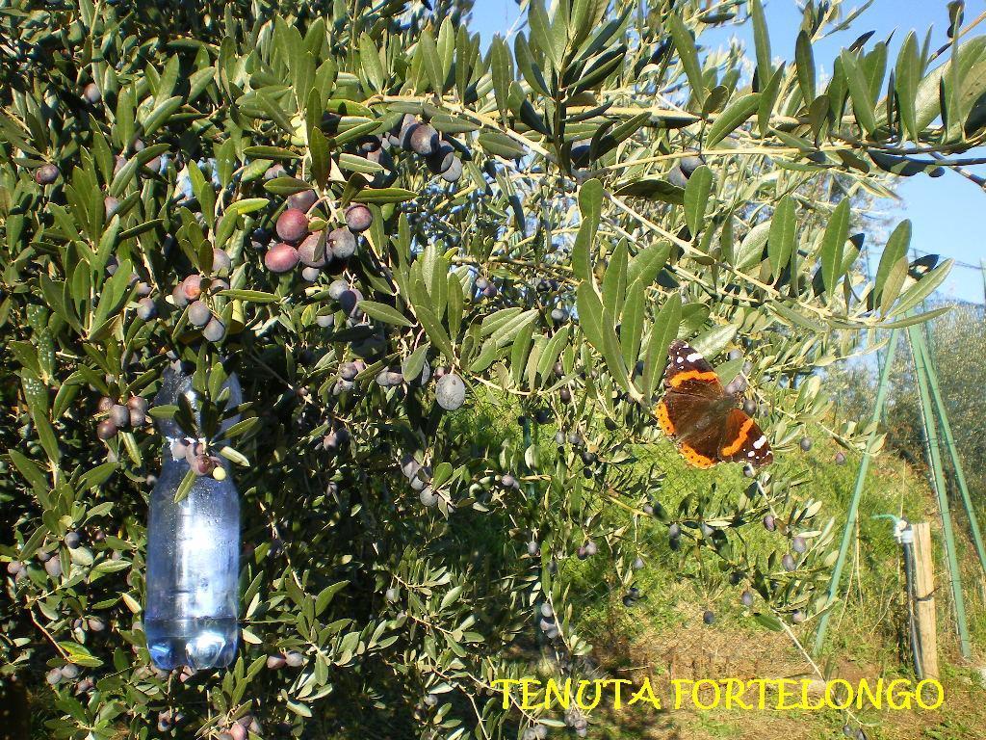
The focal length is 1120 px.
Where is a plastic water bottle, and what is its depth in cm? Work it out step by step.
Location: (192, 551)
Opposite edges: (189, 377), (194, 667)
Span in the image = sqrt((194 - 189)^2 + (667 - 377)^2) = 290 px
Physical span: about 29.0 cm
Distance = focal length * physical span / span in the image = 1120 * 29.0 / 290 = 112.0 cm
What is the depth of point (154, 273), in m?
1.016
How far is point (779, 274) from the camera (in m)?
0.974
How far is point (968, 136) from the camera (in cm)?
87.2
